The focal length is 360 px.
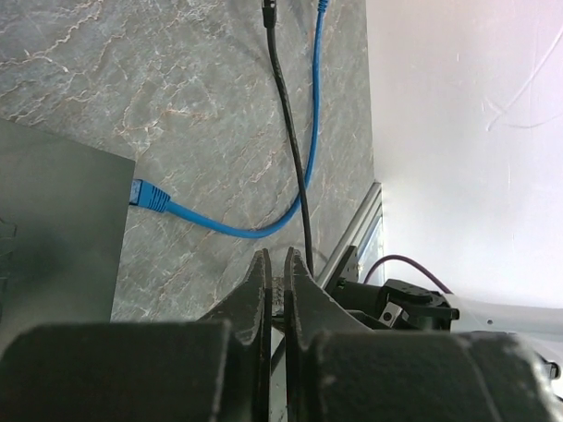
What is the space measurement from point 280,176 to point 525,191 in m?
0.50

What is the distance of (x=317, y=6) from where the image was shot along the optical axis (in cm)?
38.9

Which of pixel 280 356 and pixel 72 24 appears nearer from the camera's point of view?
pixel 280 356

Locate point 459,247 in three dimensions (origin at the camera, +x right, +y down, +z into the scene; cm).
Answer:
(35.6, 7.2, 71.5)

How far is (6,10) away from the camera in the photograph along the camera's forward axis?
137 mm

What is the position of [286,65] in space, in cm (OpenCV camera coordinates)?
(0.4, -13.6, 33.7)

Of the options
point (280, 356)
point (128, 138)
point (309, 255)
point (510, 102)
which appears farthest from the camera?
point (510, 102)

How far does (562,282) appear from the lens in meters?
0.67

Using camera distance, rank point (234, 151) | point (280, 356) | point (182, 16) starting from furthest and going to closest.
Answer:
1. point (234, 151)
2. point (182, 16)
3. point (280, 356)

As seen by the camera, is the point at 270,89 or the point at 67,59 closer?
the point at 67,59

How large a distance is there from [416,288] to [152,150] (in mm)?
360

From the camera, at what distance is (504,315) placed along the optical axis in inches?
16.04

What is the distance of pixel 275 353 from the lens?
0.09 m

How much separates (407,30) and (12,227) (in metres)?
0.61

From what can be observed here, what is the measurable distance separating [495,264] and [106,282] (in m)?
0.74

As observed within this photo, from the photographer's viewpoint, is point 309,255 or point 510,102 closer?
point 309,255

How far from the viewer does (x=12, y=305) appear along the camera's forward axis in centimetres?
12.3

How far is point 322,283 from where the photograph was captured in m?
0.46

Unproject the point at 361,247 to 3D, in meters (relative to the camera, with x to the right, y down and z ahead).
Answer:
(0.138, 0.064, 0.622)

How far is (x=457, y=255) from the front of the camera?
72.7cm

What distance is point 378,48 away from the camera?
59.5 cm

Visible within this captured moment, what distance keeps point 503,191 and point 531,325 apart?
31.1cm

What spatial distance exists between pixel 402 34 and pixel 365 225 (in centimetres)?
31.6
